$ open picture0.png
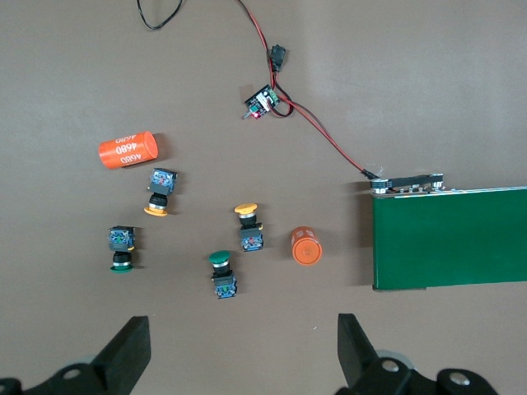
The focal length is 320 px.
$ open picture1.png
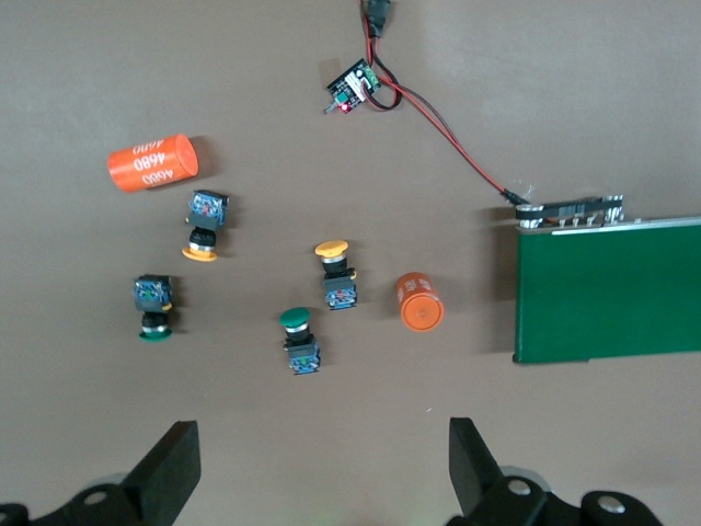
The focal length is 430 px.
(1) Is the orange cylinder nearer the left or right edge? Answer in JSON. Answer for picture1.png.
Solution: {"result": "left"}
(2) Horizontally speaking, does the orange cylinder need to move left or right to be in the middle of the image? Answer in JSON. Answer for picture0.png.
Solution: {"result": "right"}
